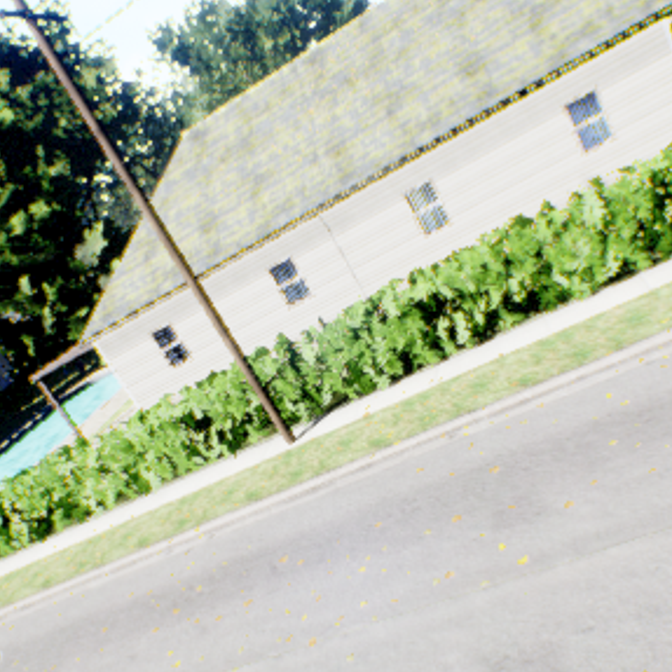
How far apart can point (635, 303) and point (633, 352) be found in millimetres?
1835

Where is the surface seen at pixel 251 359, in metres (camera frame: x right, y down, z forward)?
(-1.89, 0.60, 16.75)

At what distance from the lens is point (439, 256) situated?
78.4 feet

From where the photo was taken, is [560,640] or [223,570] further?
[223,570]

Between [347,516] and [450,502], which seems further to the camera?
[347,516]

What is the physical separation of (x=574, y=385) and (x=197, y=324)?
17.0 meters

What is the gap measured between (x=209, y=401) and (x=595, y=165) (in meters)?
13.3

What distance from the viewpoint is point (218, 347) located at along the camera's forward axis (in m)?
26.2

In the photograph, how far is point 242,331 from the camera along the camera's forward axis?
84.8ft

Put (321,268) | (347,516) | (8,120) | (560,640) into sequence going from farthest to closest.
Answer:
(8,120), (321,268), (347,516), (560,640)

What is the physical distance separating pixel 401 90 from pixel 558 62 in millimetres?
4850

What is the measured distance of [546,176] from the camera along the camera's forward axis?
22632 millimetres

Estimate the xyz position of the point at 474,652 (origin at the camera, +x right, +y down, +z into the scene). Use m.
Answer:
(1.34, 3.08, 6.94)

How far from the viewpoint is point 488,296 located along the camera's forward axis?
602 inches

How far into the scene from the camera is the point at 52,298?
5101 centimetres

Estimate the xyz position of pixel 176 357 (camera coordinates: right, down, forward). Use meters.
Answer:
(-5.75, 0.89, 27.02)

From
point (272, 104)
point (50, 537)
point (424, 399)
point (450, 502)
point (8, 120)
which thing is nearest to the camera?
point (450, 502)

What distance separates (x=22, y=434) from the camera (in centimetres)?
4369

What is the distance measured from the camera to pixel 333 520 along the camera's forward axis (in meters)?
11.2

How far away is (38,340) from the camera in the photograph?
5392 centimetres

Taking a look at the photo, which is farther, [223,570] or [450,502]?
[223,570]

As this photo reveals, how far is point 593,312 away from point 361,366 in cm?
462

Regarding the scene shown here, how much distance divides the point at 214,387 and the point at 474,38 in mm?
13810
